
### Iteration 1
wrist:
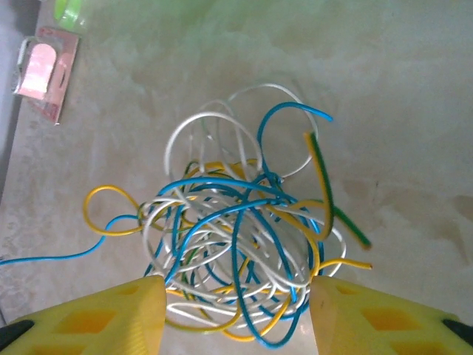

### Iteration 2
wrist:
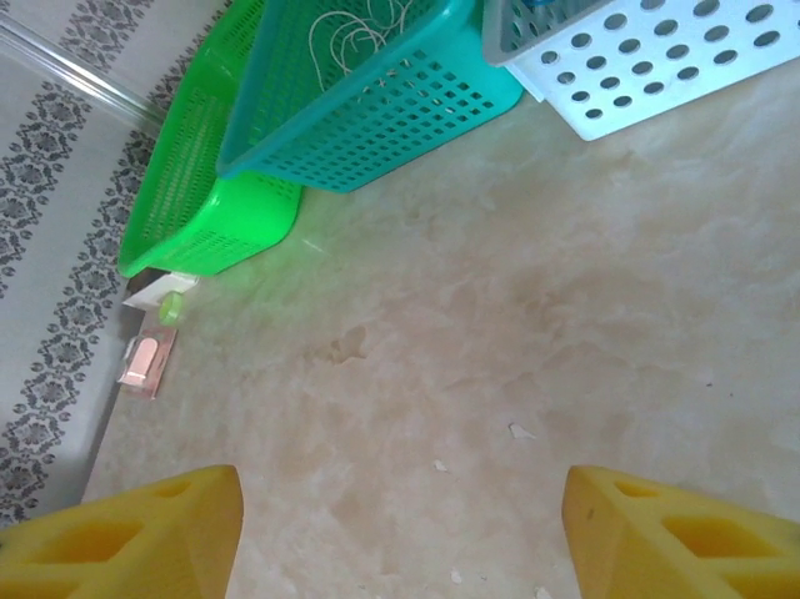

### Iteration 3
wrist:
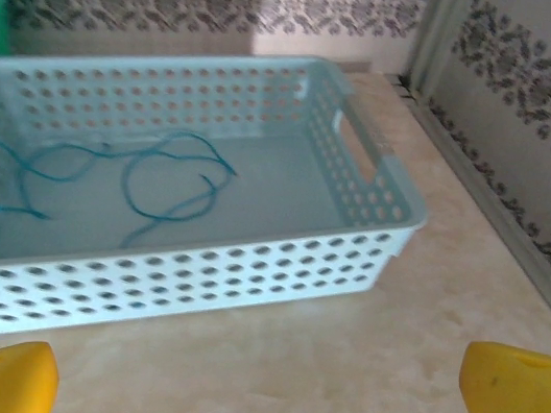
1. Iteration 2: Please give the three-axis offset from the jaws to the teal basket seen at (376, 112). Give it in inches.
left: 0.6, up: 1.8, forward: 10.9
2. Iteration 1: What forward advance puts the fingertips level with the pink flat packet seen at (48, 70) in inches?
10.4
